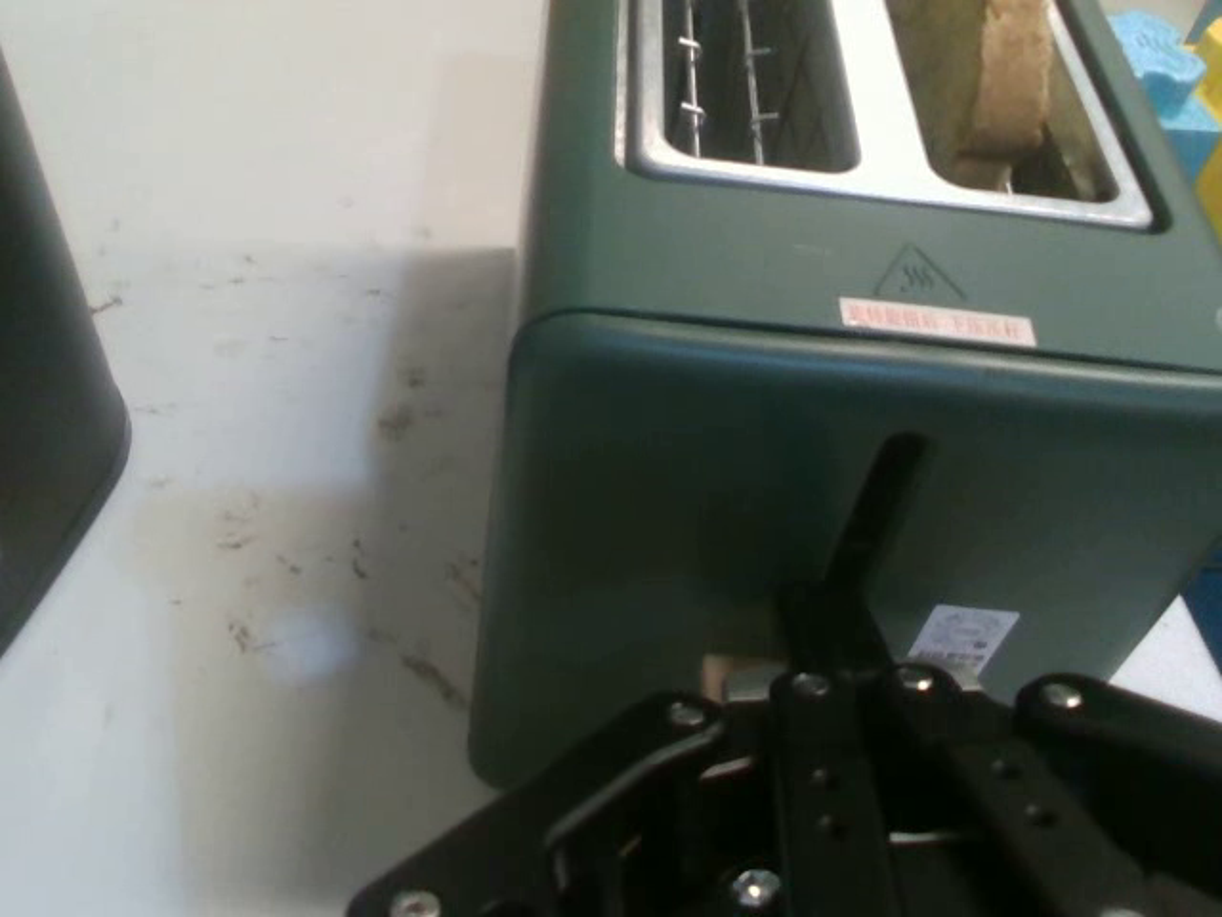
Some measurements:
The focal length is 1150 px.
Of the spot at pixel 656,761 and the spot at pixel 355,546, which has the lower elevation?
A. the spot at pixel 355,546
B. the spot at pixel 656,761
A
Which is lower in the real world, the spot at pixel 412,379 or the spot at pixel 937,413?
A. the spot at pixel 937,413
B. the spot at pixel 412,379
B
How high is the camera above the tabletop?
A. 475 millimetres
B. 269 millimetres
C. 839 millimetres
B
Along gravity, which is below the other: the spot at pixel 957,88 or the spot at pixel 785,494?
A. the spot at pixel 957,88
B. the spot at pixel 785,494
B
